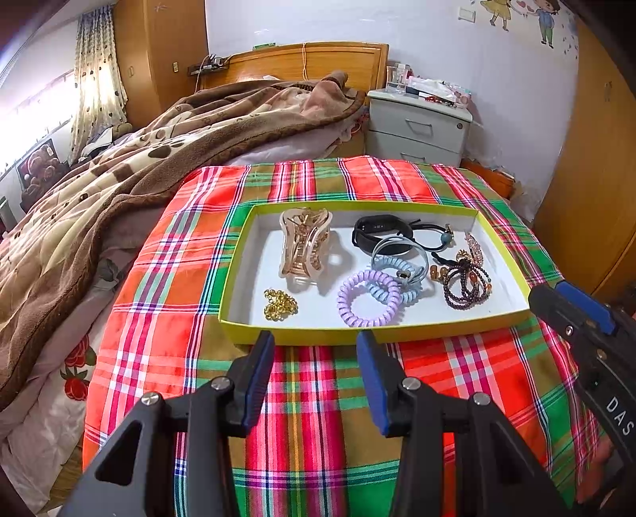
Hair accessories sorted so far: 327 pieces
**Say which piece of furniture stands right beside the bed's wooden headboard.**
A white nightstand with drawers stands next to the headboard.

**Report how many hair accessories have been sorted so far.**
So far, 327 pieces have been sorted.

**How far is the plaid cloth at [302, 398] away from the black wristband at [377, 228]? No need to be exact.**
191 mm or so.

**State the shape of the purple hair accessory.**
It is a coiled ring.

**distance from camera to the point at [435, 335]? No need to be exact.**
The camera is 172 mm from the point at [435, 335].

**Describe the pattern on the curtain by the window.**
Dark spots on pale fabric

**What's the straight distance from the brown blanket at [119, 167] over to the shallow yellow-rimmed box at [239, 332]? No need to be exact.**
815 mm or so.

